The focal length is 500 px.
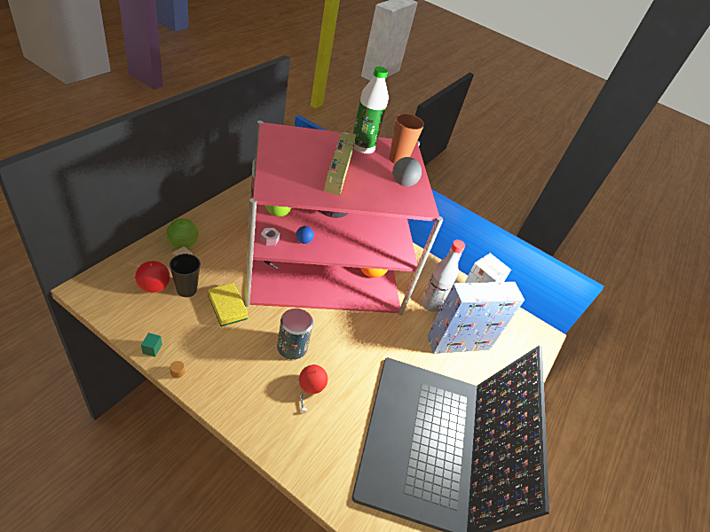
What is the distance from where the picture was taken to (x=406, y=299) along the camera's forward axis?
128.8 cm

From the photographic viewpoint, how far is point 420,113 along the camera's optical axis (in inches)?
98.60

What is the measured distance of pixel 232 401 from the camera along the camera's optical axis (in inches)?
42.43

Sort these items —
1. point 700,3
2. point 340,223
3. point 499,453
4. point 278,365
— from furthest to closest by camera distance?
1. point 700,3
2. point 340,223
3. point 278,365
4. point 499,453

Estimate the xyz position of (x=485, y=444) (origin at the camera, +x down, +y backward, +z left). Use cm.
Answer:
(38.0, -105.9, -27.8)

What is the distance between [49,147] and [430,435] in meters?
0.989

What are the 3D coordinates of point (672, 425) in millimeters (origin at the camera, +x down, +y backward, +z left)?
(661, -2071, -1317)

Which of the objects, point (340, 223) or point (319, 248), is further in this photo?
point (340, 223)

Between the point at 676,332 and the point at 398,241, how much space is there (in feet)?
6.347

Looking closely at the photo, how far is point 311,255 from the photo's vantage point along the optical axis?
117.8cm

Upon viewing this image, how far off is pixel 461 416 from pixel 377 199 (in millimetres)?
533

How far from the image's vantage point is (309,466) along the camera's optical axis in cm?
101.3

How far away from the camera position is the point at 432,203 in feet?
3.715

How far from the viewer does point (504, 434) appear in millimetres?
1020

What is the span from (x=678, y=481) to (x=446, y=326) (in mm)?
1401

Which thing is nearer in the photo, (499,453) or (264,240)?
(499,453)

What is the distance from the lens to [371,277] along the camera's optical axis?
137.7cm

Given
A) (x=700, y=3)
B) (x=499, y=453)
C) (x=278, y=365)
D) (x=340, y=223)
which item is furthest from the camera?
(x=700, y=3)

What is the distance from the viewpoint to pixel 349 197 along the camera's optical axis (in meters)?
1.089

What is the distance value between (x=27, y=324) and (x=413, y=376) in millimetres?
1472

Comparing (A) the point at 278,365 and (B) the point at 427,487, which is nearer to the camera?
(B) the point at 427,487

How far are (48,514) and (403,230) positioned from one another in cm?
129.2

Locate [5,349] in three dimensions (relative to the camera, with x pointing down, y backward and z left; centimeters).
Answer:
(29.2, -173.9, 121.7)
